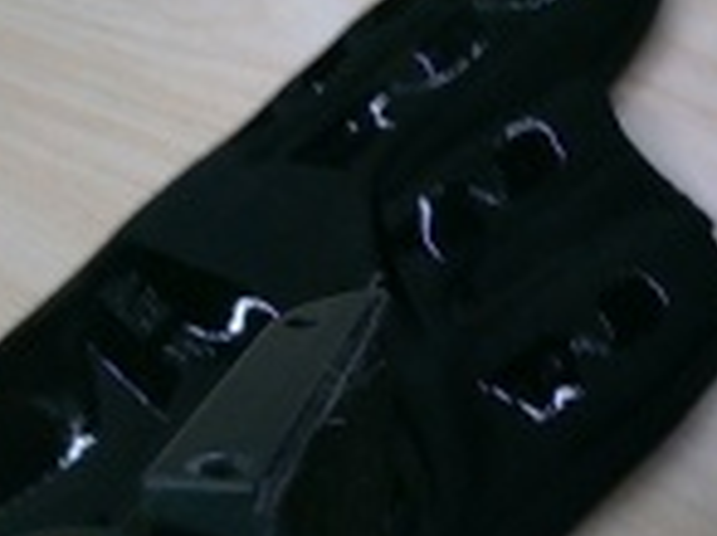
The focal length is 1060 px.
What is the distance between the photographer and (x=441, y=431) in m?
0.16

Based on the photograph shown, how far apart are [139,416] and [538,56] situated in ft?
0.30

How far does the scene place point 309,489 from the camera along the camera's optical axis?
0.08m

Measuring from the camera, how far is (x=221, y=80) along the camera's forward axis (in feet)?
0.73

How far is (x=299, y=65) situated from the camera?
0.22 metres

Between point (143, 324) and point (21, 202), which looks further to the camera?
point (21, 202)

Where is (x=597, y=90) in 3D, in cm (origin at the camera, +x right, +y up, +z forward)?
(4.1, 3.1, 17.8)

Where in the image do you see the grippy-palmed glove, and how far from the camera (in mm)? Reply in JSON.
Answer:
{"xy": [343, 309], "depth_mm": 98}

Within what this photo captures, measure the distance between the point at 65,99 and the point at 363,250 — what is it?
0.09m

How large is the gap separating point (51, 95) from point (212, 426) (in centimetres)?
17.2

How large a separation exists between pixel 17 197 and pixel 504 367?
4.49 inches

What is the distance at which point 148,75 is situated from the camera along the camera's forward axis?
23.0 cm

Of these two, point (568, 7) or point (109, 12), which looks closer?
point (568, 7)

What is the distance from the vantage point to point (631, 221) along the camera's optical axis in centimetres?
16.6

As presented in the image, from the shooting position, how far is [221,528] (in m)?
0.07

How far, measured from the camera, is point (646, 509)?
158 mm

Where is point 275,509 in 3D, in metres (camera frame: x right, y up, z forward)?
(-0.005, -0.016, 0.071)

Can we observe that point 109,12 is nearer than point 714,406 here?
No
